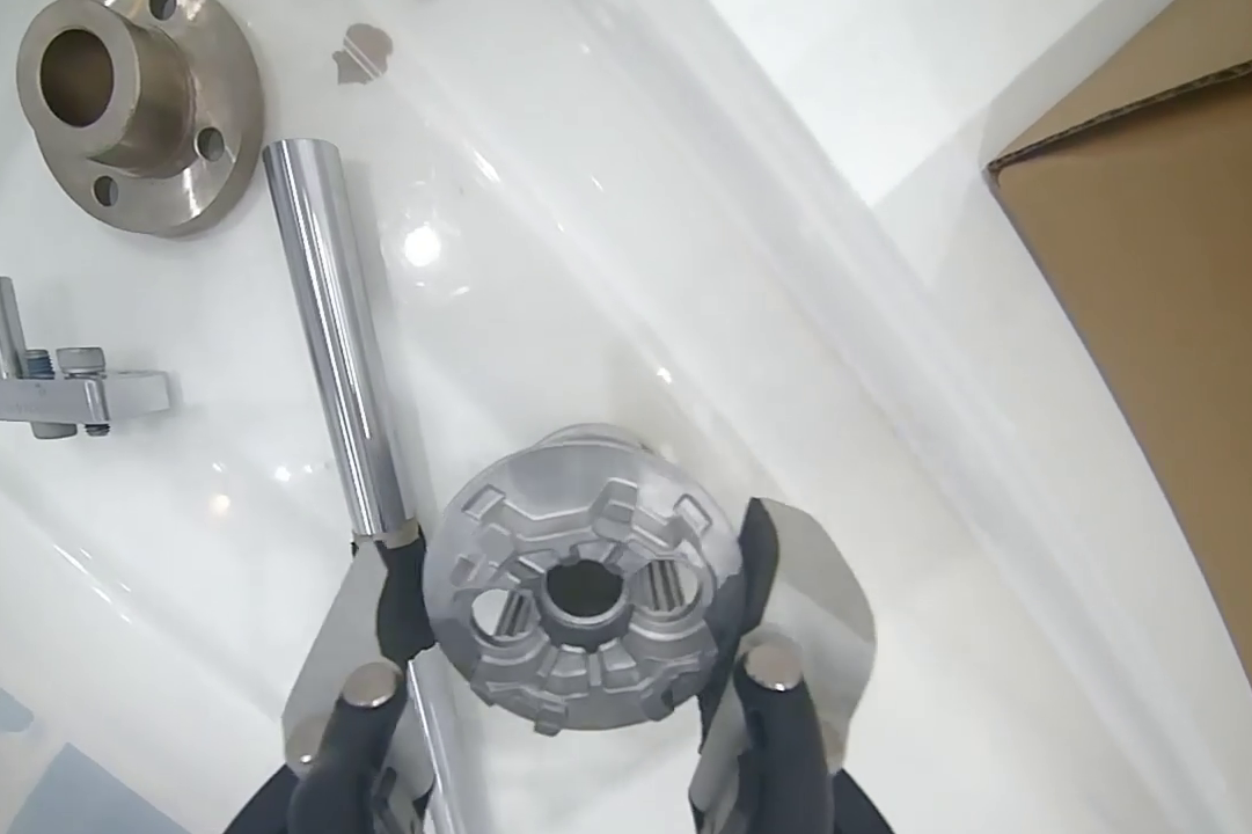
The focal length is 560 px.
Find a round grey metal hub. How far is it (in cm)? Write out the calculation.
Location: (581, 571)
Edges: (455, 497), (709, 671)
Size in pixels = √((709 - 455)² + (671 - 497)²) = 308 px
Physical size ≈ 5.9 cm
Distance = focal length × physical size / size in pixels = 560 × 5.9 / 308 = 10.7 cm
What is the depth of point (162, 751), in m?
0.20
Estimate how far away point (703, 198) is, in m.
0.14
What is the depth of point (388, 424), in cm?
15.3
